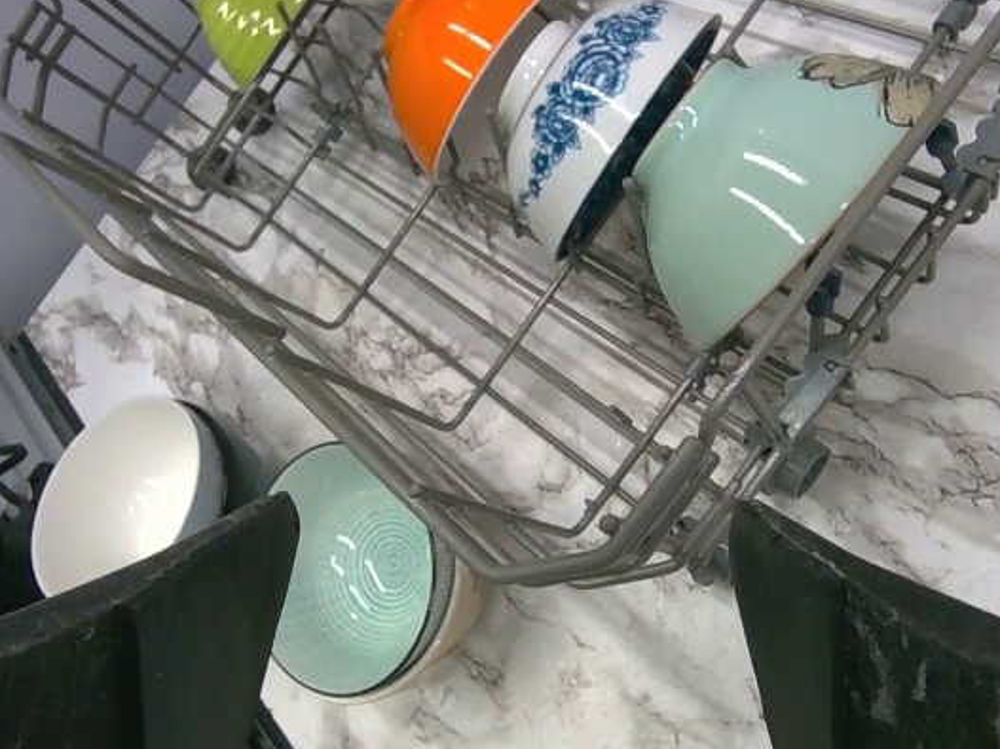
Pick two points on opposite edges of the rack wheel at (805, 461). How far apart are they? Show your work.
True size ≈ 2.6 cm
Endpoints: (784, 493), (819, 441)
Size in pixels = √((819 − 784)² + (493 − 441)²) = 63 px
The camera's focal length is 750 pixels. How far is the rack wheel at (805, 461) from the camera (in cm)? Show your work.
Distance from the camera = focal length × true size ÷ size in pixels = 750 × 2.6 ÷ 63 = 31.0 cm
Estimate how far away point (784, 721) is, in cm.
11.5
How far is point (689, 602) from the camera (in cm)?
33.7
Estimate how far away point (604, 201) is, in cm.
32.0
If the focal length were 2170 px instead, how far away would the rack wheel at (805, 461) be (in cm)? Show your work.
Distance from the camera = focal length × true size ÷ size in pixels = 2170 × 2.6 ÷ 63 = 89.6 cm
